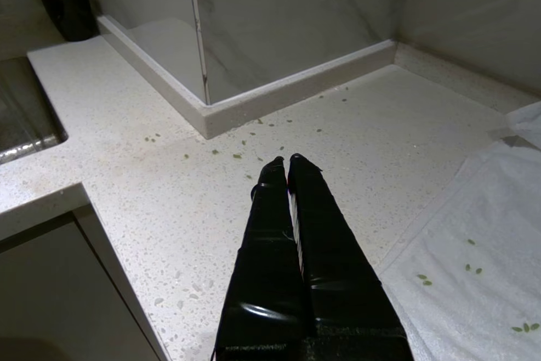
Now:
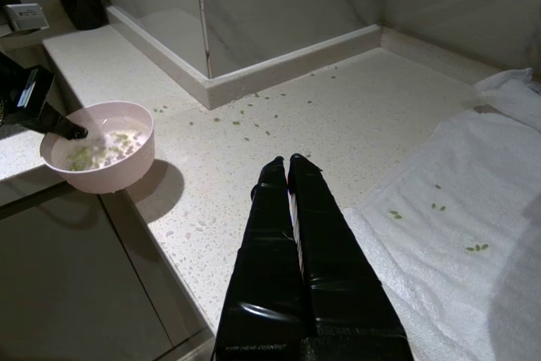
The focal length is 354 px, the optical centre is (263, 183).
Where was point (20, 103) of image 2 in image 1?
moved
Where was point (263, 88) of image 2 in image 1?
[267, 112]
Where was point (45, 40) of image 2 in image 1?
[30, 53]
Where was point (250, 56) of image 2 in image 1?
[252, 78]
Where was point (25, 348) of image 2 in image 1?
out of view
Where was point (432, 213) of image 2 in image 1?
[466, 277]
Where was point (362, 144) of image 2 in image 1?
[380, 184]
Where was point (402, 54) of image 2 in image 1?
[419, 72]
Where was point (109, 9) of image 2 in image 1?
[99, 18]
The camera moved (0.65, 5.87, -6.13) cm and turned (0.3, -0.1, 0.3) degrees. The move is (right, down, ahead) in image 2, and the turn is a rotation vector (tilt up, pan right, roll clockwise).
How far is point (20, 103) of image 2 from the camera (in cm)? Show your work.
Match in image 1: it moved, so can't triangulate
Depth by eye ≈ 34.5 cm
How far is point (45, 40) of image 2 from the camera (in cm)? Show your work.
Match in image 1: (30, 53)
Lens distortion: small
Without the rotation = (30, 53) rotated by (-0.3, 0.1, -0.3) degrees = (31, 56)
Shift in y = 56 − 40 = 16 px
Pixels from centre = 56 − 183 = -127 px
Depth = (focal length × move down − pixels from centre × move ahead) ÷ shift = (354 × 5.87 − (-127) × (-6.13)) ÷ 16 = (2077.98 − 778.51) ÷ 16 = 1299.47 ÷ 16 = 81.2 cm
